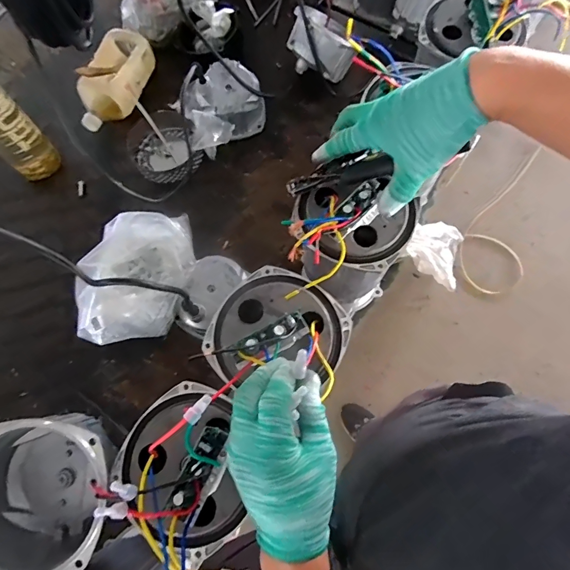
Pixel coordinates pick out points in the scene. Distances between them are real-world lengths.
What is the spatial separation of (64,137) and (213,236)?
1.295 ft

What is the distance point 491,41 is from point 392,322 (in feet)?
3.528

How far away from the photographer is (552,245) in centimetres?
147.0

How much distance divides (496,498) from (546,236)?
4.990ft

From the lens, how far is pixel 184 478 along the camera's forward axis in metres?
0.327

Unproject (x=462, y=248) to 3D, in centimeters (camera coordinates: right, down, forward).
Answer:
(69.3, -14.4, 150.4)

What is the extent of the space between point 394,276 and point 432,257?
0.195 metres

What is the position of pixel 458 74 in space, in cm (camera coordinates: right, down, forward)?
(13.3, -16.2, 29.6)

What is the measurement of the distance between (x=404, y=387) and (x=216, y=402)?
1.168 meters

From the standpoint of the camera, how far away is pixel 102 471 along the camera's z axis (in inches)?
13.50

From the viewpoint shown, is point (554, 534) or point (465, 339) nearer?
point (554, 534)

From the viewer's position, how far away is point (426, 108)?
31.4cm

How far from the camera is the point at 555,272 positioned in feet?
4.850

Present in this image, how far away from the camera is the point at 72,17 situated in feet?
1.282

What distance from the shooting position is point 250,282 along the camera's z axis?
1.357ft

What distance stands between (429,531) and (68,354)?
0.582 meters

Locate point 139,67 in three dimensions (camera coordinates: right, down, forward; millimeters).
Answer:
(-289, -431, 763)

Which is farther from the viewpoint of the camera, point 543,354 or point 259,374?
point 543,354

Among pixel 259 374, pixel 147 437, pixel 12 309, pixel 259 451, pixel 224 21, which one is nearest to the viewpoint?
pixel 259 451

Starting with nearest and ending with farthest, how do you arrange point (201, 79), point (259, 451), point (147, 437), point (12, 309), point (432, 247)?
point (259, 451) → point (147, 437) → point (12, 309) → point (201, 79) → point (432, 247)

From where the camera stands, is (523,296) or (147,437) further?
(523,296)

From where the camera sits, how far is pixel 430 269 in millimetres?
1345

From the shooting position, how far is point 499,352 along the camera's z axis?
1430 mm
